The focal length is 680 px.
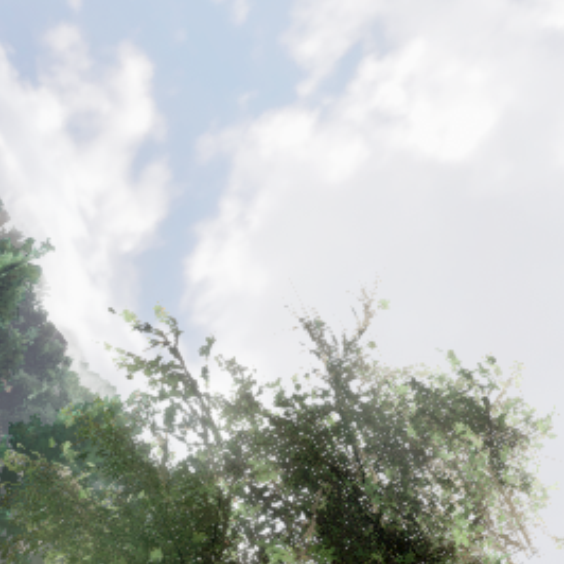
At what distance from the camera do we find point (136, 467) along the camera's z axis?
3.98m

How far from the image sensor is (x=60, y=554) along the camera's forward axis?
22.7 ft

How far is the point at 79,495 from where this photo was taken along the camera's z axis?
596 cm

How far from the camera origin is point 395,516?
3858 millimetres
